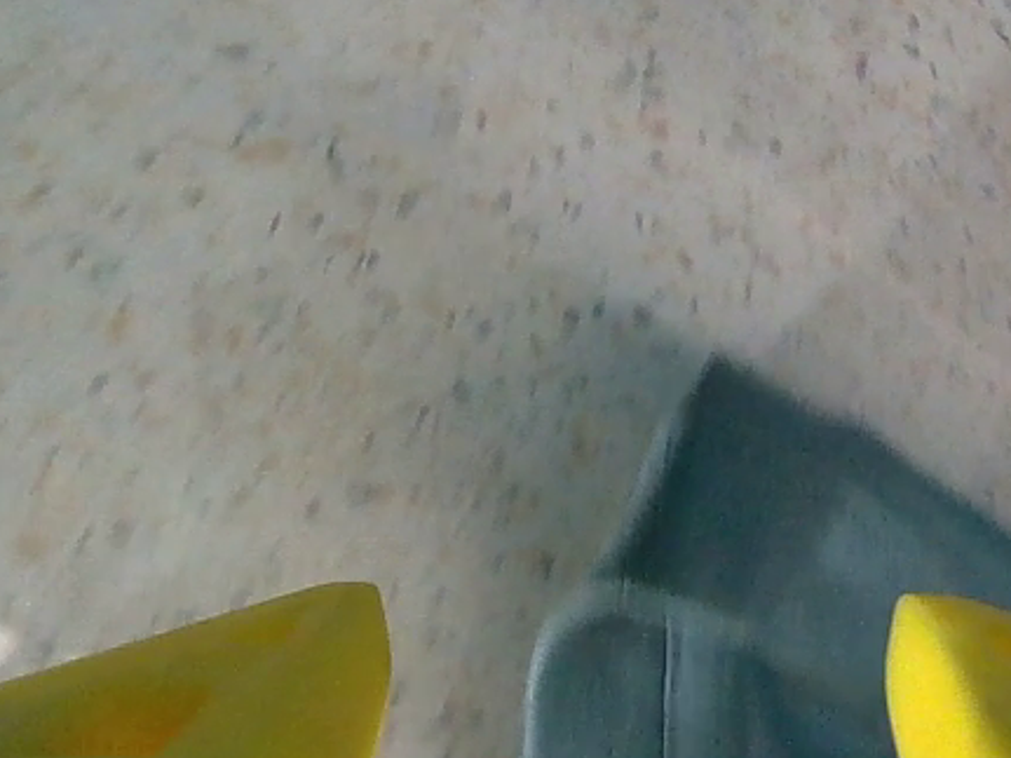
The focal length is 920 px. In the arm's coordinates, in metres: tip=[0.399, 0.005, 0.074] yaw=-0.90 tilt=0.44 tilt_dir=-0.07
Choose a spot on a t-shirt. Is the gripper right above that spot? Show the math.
T-shirt: pixel (815, 658)
Spot straight below the gripper: (521, 451)
Offset right in the picture ~ 0.052 m
Offset up in the picture ~ -0.042 m
Picture right, in the arm's axes = (cos(yaw), sin(yaw)) = (cos(-0.90), sin(-0.90)) = (0.622, -0.783)
Picture up, in the arm's axes = (-sin(yaw), cos(yaw)) = (0.783, 0.622)
Move = offset right * picture right + offset up * picture up = 0.052 * (0.622, -0.783) + (-0.042) * (0.783, 0.622) = (-0.001, -0.067) m
New position = tip + move = (0.399, 0.005) + (-0.001, -0.067) = (0.398, -0.062) m
Distance to move = sqrt((-0.001)**2 + (-0.067)**2) = 0.067 m
Lined up (within 0.02 m)? 0.067 >= 0.02, so no
